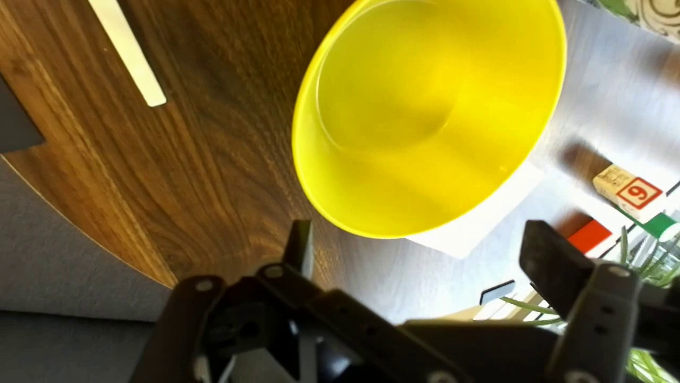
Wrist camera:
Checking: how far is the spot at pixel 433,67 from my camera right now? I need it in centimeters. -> 27.7 centimeters.
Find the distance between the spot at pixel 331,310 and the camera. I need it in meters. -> 0.091 meters.
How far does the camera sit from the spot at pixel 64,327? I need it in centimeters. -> 108.1 centimeters.
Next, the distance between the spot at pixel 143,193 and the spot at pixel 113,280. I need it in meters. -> 0.982 meters.
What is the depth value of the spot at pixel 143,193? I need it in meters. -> 0.264 meters.
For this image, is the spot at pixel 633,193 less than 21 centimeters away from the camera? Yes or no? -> No.
